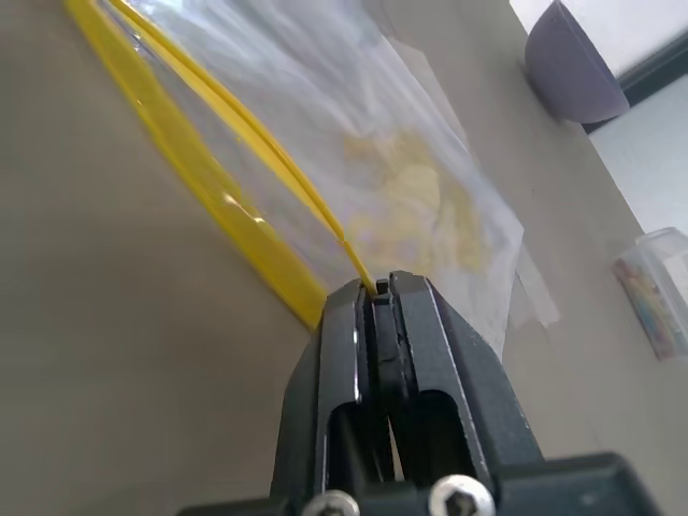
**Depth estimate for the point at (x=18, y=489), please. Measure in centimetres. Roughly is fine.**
about 7 cm

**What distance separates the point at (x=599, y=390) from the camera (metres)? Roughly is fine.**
about 0.22 m

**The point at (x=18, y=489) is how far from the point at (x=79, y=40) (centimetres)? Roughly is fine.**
about 10 cm

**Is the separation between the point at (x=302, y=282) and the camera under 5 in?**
yep

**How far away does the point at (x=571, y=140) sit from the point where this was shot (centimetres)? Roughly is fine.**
about 45 cm

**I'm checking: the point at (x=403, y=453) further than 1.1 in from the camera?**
yep

